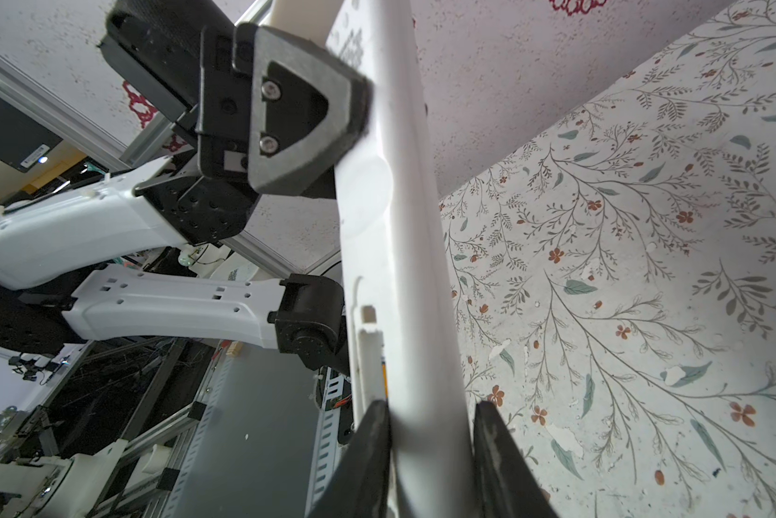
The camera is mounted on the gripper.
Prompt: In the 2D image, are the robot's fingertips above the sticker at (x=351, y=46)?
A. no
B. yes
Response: A.

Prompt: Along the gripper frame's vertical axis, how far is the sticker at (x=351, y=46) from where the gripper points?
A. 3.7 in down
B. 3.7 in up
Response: B.

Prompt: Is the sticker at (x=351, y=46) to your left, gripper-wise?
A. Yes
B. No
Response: A.

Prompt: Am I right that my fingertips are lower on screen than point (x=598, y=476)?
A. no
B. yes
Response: A.

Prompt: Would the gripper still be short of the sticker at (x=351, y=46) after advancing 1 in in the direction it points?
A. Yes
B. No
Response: A.

